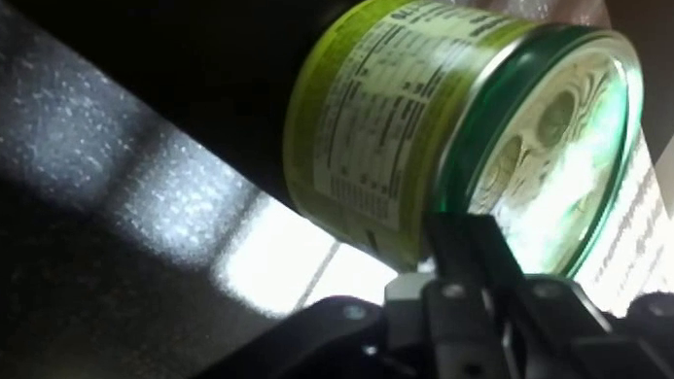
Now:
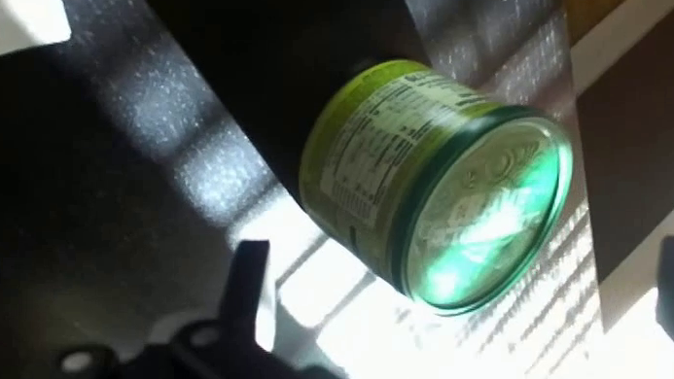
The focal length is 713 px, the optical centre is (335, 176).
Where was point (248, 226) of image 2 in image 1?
[235, 257]
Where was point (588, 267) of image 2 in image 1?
[649, 186]
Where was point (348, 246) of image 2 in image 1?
[370, 253]
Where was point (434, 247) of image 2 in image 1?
hidden
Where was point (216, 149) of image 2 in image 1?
[163, 172]
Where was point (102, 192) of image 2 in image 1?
[19, 271]
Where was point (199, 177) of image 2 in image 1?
[152, 214]
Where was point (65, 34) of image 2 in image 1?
out of view
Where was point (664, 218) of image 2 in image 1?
out of view
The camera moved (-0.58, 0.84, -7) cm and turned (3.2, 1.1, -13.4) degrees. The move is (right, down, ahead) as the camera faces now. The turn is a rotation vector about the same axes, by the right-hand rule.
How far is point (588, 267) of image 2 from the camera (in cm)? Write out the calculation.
Match in image 1: (649, 186)
Lens distortion: small
With the camera's turn undone = (649, 186) rotated by (-3.2, -1.1, 13.4) degrees = (619, 296)
Shift in x = 619 − 588 = 31 px
Pixels from centre = 619 − 335 = 284 px
Depth = (focal length × move right − pixels from centre × move ahead) / shift = (713 × (-0.58) − 284 × (-7)) / 31 = (-413.54 − (-1988)) / 31 = 1574.46 / 31 = 50.8 cm
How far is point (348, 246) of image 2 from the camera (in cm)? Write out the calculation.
Match in image 1: (370, 253)
Lens distortion: small
With the camera's turn undone = (370, 253) rotated by (-3.2, -1.1, 13.4) degrees = (333, 298)
Shift in y = 298 − 246 = 52 px
Pixels from centre = 298 − 176 = 122 px
Depth = (focal length × move down − pixels from centre × move ahead) / shift = (713 × 0.84 − 122 × (-7)) / 52 = (598.92 − (-854)) / 52 = 1452.92 / 52 = 27.9 cm
